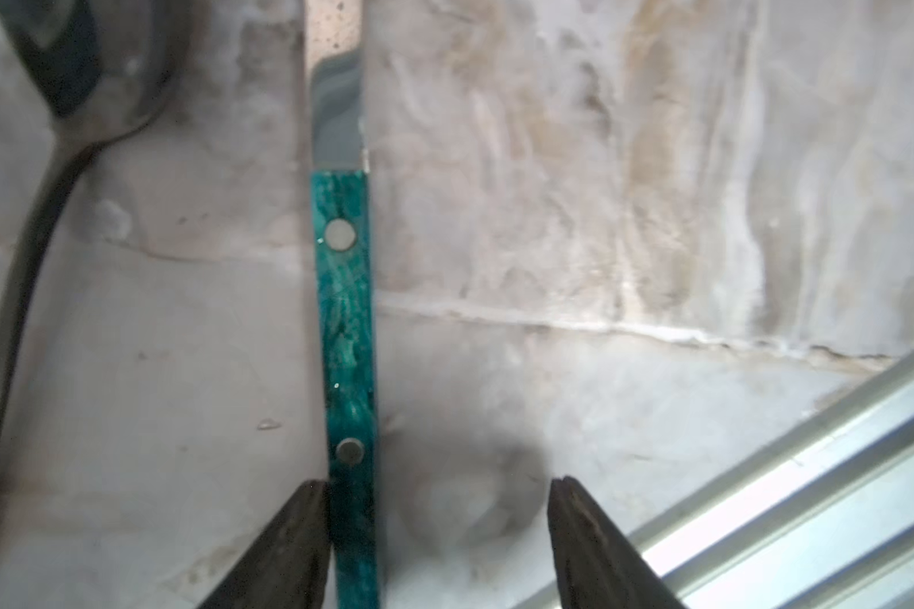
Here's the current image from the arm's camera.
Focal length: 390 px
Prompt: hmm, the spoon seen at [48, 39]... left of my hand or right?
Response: Left.

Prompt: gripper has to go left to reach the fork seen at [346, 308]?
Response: Yes.

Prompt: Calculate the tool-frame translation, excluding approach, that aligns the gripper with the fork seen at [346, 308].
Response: 21 millimeters to the left, 45 millimeters up.

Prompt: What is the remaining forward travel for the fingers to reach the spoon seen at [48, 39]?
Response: Approx. 19 millimeters.

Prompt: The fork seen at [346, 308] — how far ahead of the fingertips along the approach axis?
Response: Approx. 10 millimeters.

